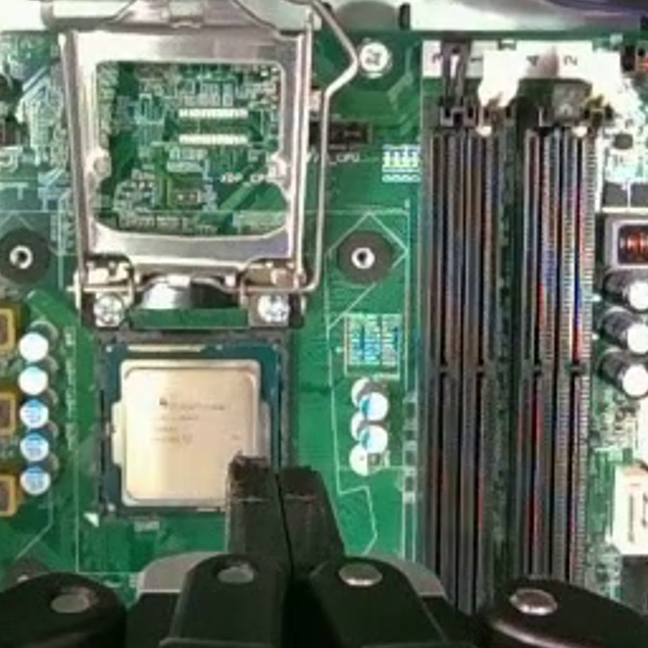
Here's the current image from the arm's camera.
The physical width of the cpu comes out to 33 millimeters.
